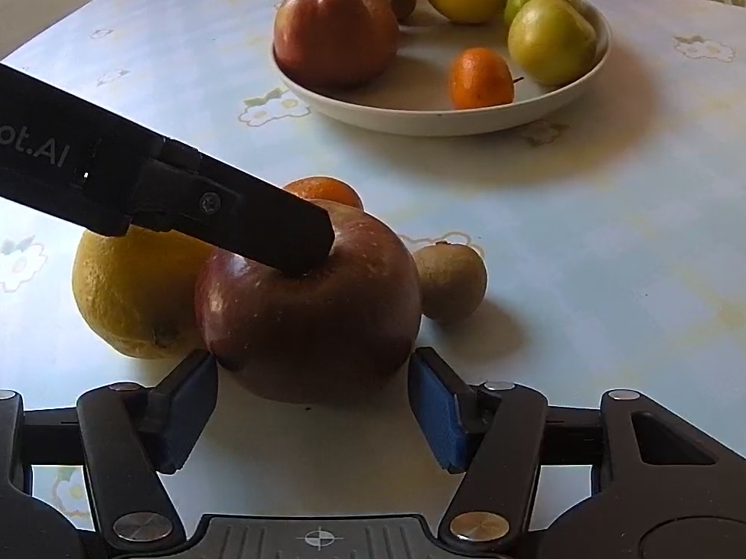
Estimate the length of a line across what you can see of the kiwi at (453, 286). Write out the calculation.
Actual size ≈ 2.6 cm
Opposite edges: (446, 242), (459, 320)
Apparent size = √((459 − 446)² + (320 − 242)²) = 79 px
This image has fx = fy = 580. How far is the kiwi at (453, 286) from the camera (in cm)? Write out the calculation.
Depth = focal length × actual size / apparent size = 580 × 2.6 / 79 = 19.1 cm
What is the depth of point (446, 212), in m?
0.237
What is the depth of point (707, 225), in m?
0.200
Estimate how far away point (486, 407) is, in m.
0.094
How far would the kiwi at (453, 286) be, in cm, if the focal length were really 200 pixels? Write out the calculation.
Depth = focal length × actual size / apparent size = 200 × 2.6 / 79 = 6.6 cm
